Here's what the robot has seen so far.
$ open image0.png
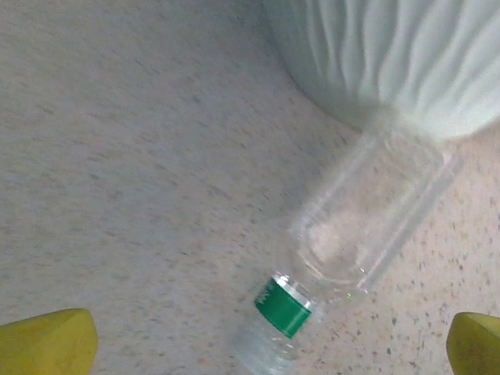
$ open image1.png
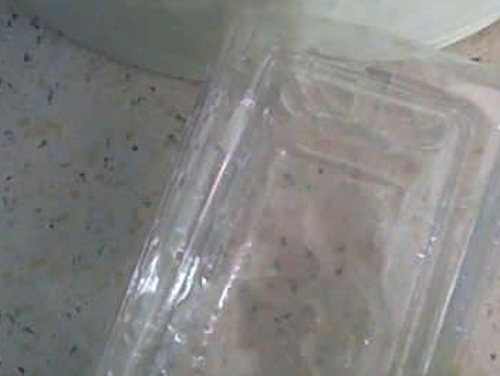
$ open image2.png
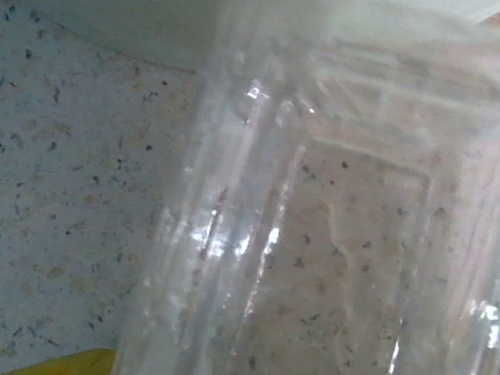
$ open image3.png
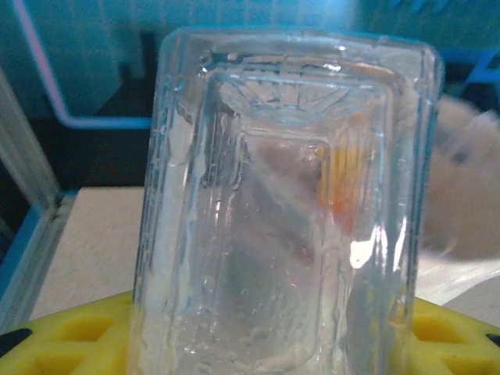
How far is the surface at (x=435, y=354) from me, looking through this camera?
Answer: Depth: 2.2 inches.
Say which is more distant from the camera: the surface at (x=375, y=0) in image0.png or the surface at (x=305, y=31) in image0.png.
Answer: Farther: the surface at (x=305, y=31) in image0.png
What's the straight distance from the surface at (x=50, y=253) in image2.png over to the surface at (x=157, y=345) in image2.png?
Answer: Roughly 1.5 inches.
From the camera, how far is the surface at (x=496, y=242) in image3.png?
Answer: About 10.8 inches.
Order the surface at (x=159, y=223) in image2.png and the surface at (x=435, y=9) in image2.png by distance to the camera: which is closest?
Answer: Going with the surface at (x=435, y=9) in image2.png.
